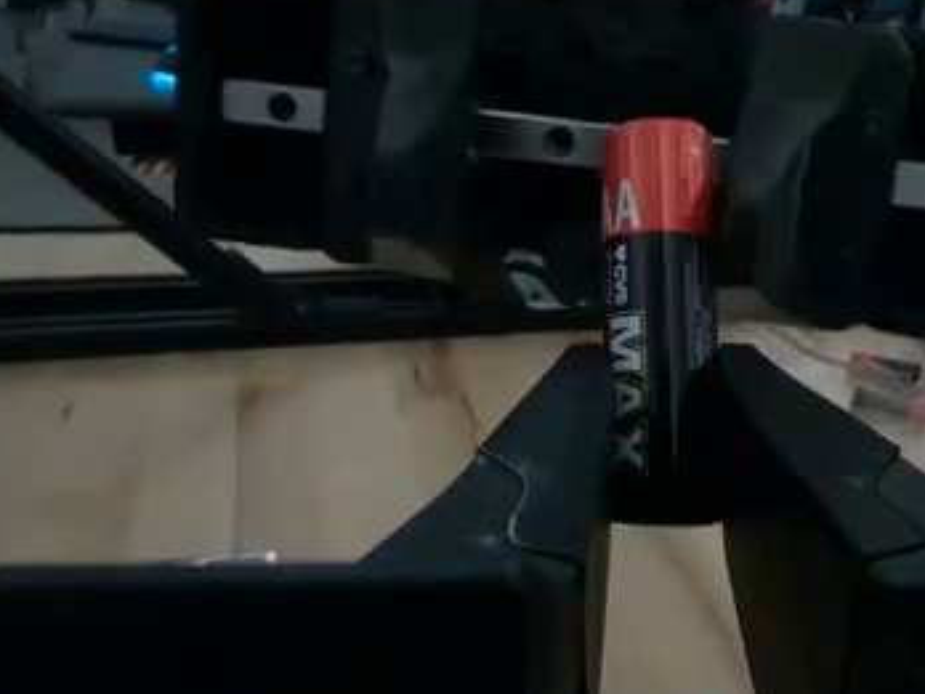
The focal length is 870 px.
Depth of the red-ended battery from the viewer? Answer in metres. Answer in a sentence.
The scene depth at the red-ended battery is 0.100 metres.

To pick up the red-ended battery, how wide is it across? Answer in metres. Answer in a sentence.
For the red-ended battery, the width is 0.013 metres.

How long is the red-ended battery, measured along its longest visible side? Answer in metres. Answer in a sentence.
The maximum extent of the red-ended battery is roughly 0.048 metres.

